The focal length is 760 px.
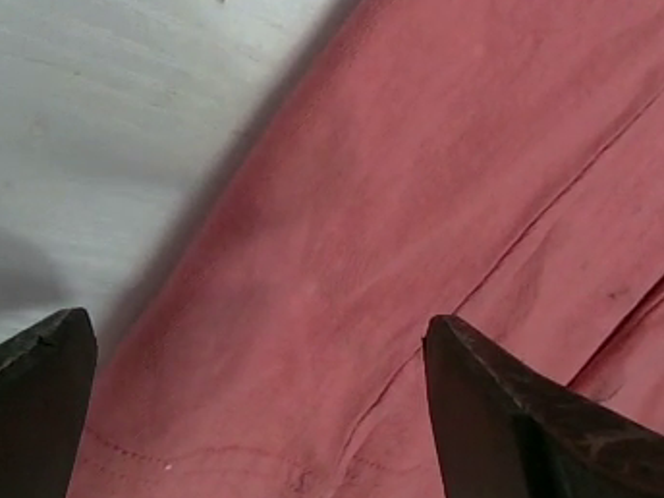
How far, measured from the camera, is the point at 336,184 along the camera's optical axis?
0.558 feet

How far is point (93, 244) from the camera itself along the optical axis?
0.152 m

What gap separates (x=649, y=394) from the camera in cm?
31.3

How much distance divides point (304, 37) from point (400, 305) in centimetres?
8.5

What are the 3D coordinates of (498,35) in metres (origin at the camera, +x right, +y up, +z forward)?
(0.037, 0.048, 0.172)

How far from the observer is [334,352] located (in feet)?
0.668

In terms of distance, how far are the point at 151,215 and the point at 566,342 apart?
0.162 m

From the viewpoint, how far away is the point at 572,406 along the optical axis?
0.098 meters

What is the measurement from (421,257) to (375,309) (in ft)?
0.061

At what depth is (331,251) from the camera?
0.182 metres

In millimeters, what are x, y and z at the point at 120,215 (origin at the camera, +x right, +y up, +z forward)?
(-43, 7, 151)

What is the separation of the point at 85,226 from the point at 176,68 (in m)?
0.037

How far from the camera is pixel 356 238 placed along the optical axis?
0.184m

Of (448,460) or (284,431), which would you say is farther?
(284,431)

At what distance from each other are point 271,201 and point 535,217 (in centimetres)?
8.7

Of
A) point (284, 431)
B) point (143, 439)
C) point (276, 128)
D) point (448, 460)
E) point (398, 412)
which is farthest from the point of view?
point (398, 412)

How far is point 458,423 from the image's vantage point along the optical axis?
0.397 feet

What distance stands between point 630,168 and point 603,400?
104mm

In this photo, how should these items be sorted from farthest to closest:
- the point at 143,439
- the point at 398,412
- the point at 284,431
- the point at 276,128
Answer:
the point at 398,412 → the point at 284,431 → the point at 143,439 → the point at 276,128

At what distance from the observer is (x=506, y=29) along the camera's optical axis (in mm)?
172

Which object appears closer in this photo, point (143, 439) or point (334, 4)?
point (334, 4)

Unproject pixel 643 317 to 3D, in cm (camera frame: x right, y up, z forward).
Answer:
(10.8, -2.4, 27.0)

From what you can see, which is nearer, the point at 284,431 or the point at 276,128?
the point at 276,128
